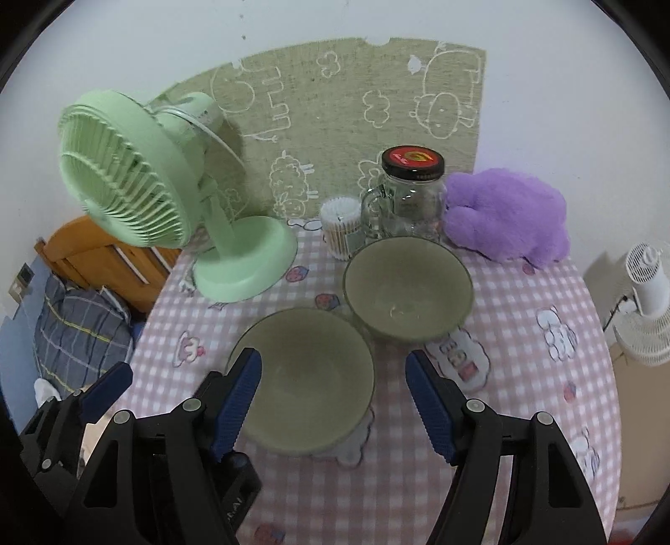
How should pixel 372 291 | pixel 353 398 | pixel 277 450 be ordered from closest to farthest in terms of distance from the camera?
pixel 277 450 → pixel 353 398 → pixel 372 291

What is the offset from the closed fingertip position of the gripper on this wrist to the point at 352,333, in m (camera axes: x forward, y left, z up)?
(0.084, -0.015, -0.002)

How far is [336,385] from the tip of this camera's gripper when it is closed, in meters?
0.11

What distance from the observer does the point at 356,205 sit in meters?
0.31

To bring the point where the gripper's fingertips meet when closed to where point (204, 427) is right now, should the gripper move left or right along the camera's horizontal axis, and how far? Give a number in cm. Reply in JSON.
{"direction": "left", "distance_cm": 4.3}

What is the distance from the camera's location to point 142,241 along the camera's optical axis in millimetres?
209

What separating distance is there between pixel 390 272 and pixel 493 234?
0.527 feet

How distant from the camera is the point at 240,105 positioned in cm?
27.8

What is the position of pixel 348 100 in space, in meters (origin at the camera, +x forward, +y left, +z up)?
(0.271, -0.020, 0.242)

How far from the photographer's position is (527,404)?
0.20 m

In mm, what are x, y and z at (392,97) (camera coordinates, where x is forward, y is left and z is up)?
(259, -77, 243)

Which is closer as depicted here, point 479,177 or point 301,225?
point 479,177

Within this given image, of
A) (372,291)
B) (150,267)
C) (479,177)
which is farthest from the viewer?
(150,267)

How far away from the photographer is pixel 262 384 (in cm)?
22.3

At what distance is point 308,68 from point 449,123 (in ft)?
0.65

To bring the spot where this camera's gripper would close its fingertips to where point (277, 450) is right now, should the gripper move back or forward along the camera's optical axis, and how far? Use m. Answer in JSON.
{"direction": "forward", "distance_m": 0.031}

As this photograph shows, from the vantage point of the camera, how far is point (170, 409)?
24.8 centimetres

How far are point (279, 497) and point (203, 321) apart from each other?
9.70 inches

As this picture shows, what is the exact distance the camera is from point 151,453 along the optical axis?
0.06 m

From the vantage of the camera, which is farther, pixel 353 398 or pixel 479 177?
pixel 479 177

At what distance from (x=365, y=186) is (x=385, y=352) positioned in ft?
0.82

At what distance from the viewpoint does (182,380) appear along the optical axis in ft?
0.89

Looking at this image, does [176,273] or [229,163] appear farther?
[176,273]

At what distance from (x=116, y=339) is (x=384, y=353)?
83.9 cm

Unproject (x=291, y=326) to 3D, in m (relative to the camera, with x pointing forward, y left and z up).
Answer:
(0.231, 0.037, -0.035)

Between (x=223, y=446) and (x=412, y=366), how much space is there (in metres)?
0.08

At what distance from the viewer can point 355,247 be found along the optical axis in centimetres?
33.9
